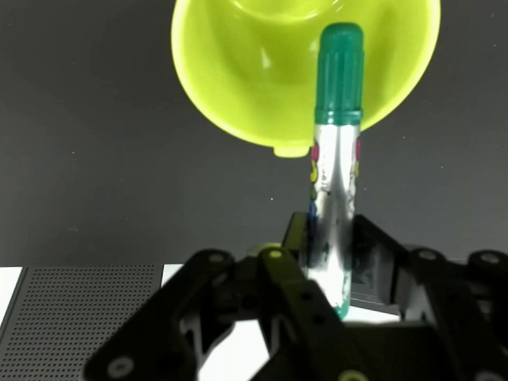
A gripper closing on the marker at pixel (323, 237) needs an opening of about 17 mm.
From the viewpoint of this photo, the marker at pixel (323, 237) is 149 mm away.
Seen from the camera, the yellow-green mug at pixel (245, 41) lies at a depth of 192 mm.
